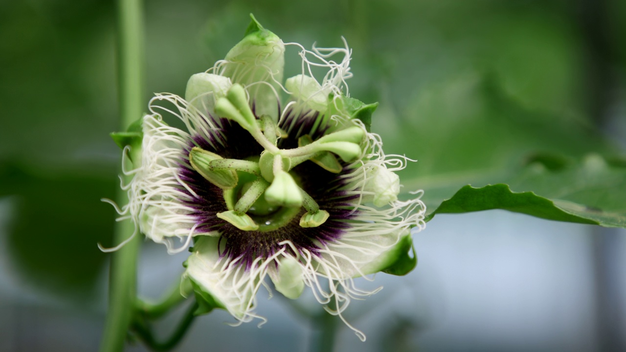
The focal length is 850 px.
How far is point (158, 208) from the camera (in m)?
0.170
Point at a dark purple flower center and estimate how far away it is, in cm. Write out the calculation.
Position in the image: (303, 175)
Opposite edges: (180, 176), (353, 212)
Apparent size = sqrt((353 - 180)**2 + (212 - 176)**2) = 177 px
Physical size ~ 3.8 cm
Depth = focal length * physical size / apparent size = 850 * 3.8 / 177 = 18.2 cm
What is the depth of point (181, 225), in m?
0.170
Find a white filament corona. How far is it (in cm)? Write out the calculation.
Position in the image: (228, 274)
Opposite edges: (125, 153), (418, 229)
Apparent size = sqrt((418 - 125)**2 + (229 - 153)**2) = 303 px
Physical size ~ 6.2 cm
Depth = focal length * physical size / apparent size = 850 * 6.2 / 303 = 17.4 cm
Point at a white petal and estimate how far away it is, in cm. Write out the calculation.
Position in the image: (222, 278)
Opposite edges: (193, 245), (251, 309)
Apparent size = sqrt((251 - 193)**2 + (309 - 245)**2) = 86 px
Physical size ~ 1.7 cm
Depth = focal length * physical size / apparent size = 850 * 1.7 / 86 = 16.8 cm
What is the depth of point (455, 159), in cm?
27.5
